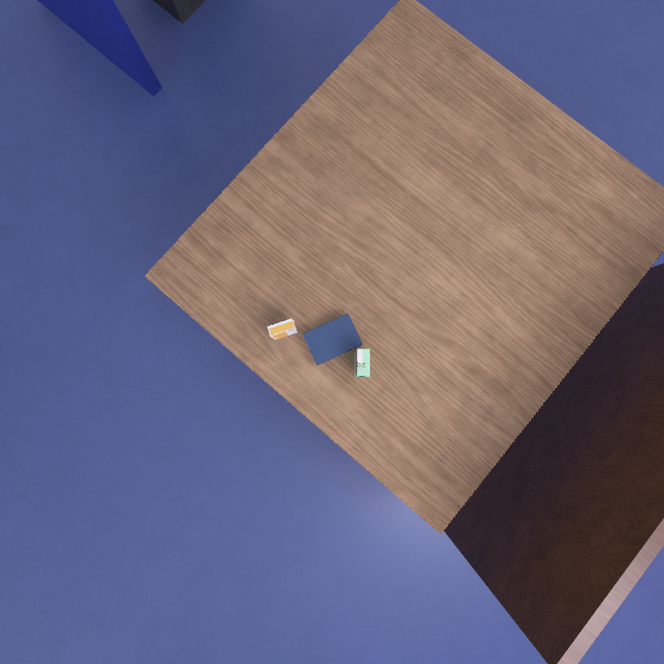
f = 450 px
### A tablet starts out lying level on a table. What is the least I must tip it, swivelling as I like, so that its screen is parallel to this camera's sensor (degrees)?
7 degrees

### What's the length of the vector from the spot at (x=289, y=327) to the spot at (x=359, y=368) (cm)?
15.5cm

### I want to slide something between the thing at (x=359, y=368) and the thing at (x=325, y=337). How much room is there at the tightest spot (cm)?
0.7cm

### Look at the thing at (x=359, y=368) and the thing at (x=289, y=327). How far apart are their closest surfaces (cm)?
12.6cm

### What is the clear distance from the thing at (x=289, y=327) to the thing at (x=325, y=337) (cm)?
1.3cm

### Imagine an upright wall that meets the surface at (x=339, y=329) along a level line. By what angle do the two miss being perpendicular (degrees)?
0 degrees

